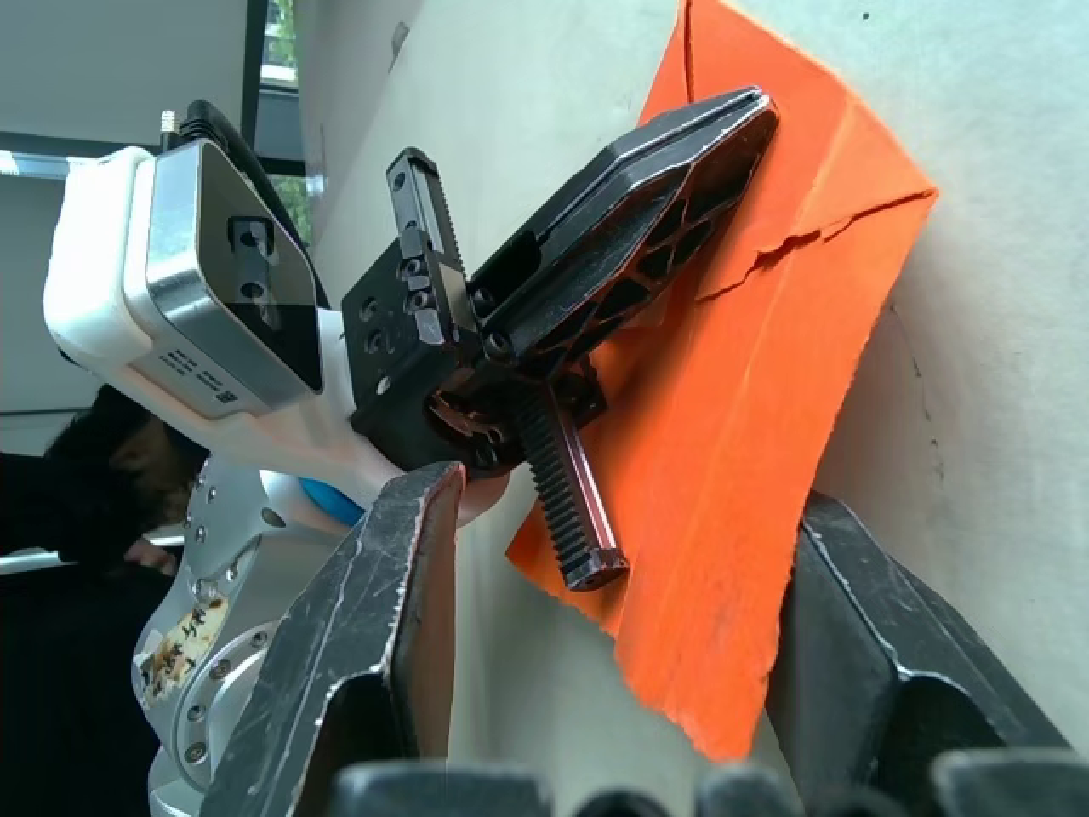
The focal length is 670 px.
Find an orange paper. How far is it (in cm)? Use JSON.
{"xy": [727, 392], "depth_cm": 9.7}
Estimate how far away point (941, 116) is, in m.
0.100
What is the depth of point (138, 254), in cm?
11.0
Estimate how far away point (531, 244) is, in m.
0.139
